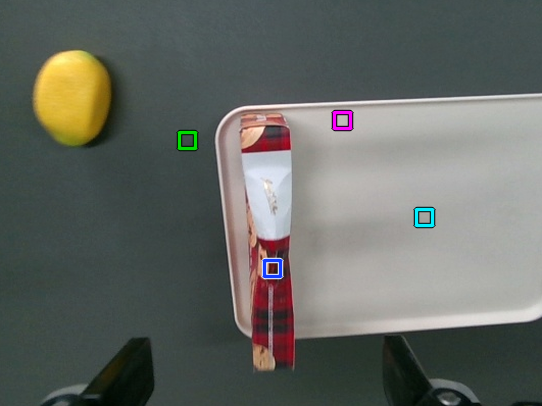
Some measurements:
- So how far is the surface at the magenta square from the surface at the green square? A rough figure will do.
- 15 cm
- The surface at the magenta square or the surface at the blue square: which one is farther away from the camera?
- The surface at the magenta square
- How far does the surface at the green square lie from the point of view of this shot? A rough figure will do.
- 37 cm
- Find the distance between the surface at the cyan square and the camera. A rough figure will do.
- 40 cm
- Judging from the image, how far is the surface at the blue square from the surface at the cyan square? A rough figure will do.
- 19 cm
